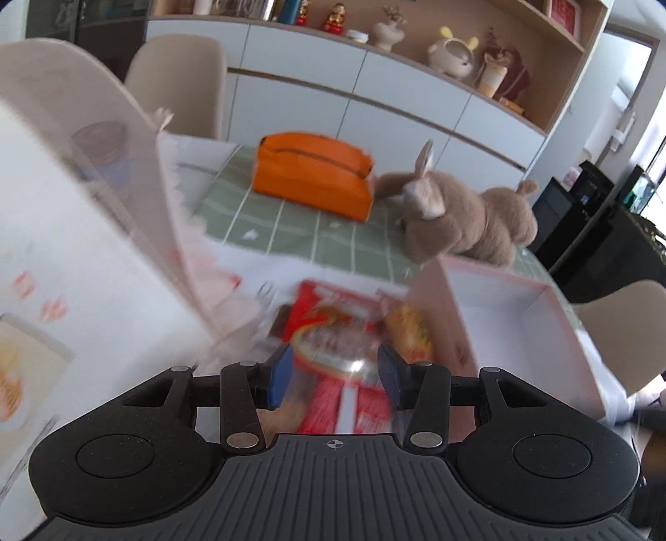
A straight line from the red snack packet located at (x=334, y=362) to the brown plush rabbit located at (x=458, y=212) would be 9.7 inches long.
Between the yellow snack located at (x=410, y=333) and the red snack packet located at (x=334, y=362), the greater distance from the camera belongs to the yellow snack.
The 3D distance between the pink box located at (x=520, y=308) and the orange pouch located at (x=313, y=174) comes to 12.9 inches.
From the lens, the brown plush rabbit located at (x=458, y=212) is about 14.0 inches away.
